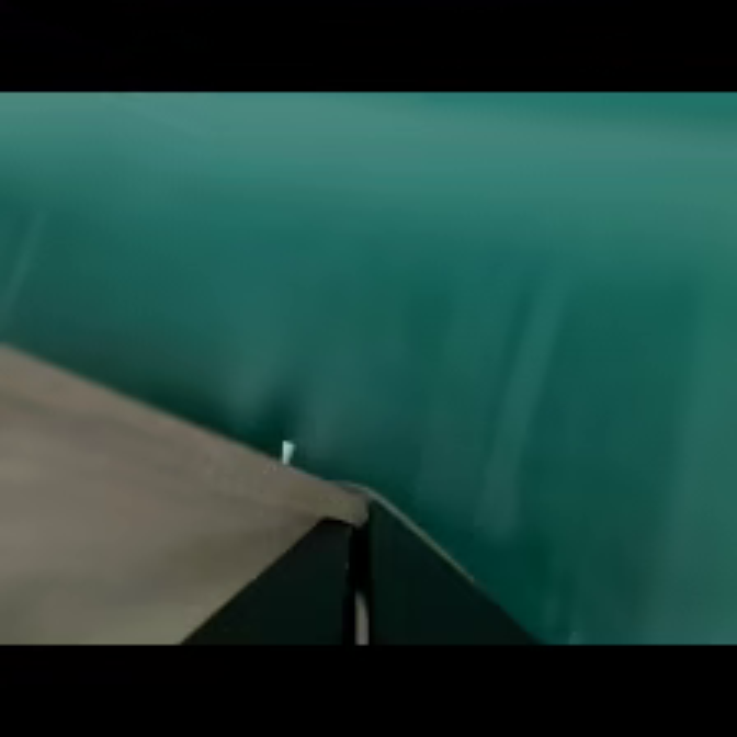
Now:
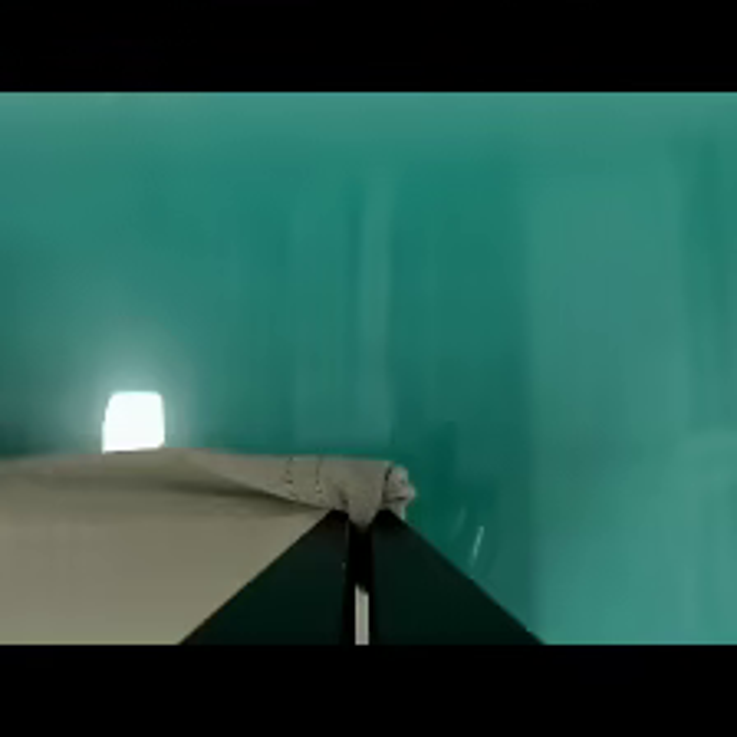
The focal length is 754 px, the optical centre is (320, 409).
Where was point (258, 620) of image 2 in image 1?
on the gripper
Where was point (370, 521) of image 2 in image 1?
on the gripper
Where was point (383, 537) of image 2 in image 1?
on the gripper
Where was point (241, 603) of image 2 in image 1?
on the gripper
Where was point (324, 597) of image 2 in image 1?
on the gripper
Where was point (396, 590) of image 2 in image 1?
on the gripper
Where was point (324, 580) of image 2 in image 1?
on the gripper
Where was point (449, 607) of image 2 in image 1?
on the gripper
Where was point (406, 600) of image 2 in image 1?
on the gripper
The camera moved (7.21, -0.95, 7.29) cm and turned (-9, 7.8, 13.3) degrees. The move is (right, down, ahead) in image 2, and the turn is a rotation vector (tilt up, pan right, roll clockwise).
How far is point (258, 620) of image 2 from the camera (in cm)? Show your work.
Match in image 1: it moves with the camera, so can't triangulate
Depth ≈ 10.9 cm
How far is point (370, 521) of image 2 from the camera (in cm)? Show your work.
Match in image 1: it moves with the camera, so can't triangulate
Depth ≈ 15.6 cm
